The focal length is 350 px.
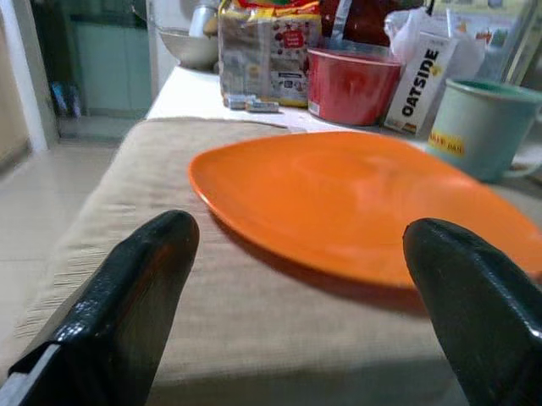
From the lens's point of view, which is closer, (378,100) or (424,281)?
(424,281)

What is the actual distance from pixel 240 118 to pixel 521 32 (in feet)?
1.24

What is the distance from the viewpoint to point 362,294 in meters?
0.17

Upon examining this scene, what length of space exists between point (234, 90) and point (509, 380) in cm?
51.2

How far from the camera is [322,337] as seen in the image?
0.15 meters

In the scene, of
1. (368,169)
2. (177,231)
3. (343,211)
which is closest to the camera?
(177,231)

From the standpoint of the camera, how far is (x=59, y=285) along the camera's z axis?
0.15m

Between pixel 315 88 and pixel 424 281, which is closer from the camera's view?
pixel 424 281

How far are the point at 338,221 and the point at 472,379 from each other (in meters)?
0.16

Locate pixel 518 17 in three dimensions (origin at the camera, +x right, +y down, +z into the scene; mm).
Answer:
(309, -236, 429)

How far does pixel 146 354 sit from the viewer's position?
0.227 feet

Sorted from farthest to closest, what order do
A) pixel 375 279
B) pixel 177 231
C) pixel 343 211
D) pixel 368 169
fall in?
pixel 368 169
pixel 343 211
pixel 375 279
pixel 177 231

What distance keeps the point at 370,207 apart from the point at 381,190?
33 millimetres

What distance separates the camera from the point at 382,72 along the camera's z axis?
42.0cm

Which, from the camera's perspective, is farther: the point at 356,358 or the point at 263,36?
the point at 263,36

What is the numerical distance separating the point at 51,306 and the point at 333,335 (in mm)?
121

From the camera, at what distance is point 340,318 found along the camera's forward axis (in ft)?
0.52

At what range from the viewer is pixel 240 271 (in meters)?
0.18

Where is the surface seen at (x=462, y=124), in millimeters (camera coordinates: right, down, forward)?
(178, -74, 320)

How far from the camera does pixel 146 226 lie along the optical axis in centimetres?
8.7

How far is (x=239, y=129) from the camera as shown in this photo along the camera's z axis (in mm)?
381

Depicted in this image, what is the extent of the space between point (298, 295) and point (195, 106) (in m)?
0.36

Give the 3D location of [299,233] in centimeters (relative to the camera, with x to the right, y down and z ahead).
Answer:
(1.5, 1.9, 20.8)
